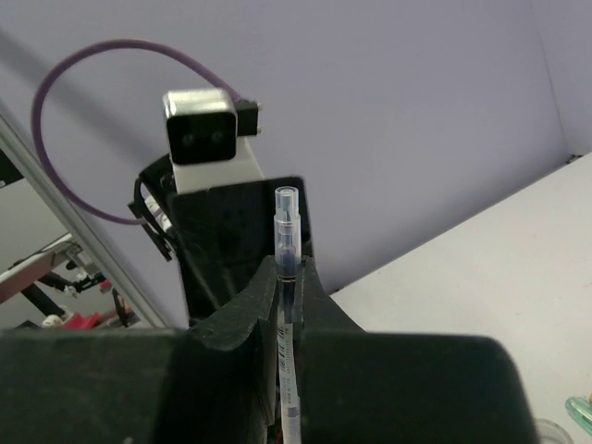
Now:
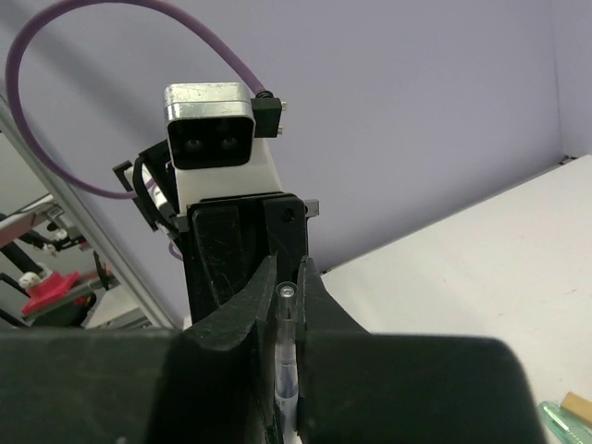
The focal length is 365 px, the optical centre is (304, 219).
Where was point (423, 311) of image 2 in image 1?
[437, 318]
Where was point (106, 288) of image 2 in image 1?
[125, 325]
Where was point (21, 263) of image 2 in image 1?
[44, 306]
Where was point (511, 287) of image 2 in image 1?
[526, 285]
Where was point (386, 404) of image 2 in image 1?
on the gripper
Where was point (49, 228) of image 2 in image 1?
[68, 266]
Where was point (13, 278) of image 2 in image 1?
[36, 324]
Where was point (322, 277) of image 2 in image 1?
[334, 294]
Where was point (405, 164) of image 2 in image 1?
[408, 176]
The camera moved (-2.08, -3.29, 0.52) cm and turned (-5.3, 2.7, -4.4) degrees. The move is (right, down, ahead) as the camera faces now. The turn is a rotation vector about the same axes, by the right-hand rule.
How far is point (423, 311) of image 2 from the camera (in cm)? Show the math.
Same point in image 1: (437, 318)
Lens distortion: small
Without the rotation = (437, 318) rotated by (5.3, -2.7, 4.4) degrees = (409, 290)
Shift in y = 290 - 311 = -21 px
Pixels from centre = 290 - 219 = 71 px
Depth = (focal length · move down - pixels from centre · move ahead) / shift = (365 · (-3.29) - 71 · 0.52) / (-21) = (-1200.85 - 36.92) / (-21) = -1237.77 / (-21) = 58.9 cm
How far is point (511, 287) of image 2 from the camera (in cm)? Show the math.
Same point in image 1: (526, 285)
Lens distortion: small
Without the rotation = (526, 285) rotated by (5.3, -2.7, 4.4) degrees = (496, 265)
Shift in y = 265 - 287 = -22 px
Pixels from centre = 265 - 219 = 46 px
Depth = (focal length · move down - pixels from centre · move ahead) / shift = (365 · (-3.29) - 46 · 0.52) / (-22) = (-1200.85 - 23.92) / (-22) = -1224.77 / (-22) = 55.7 cm
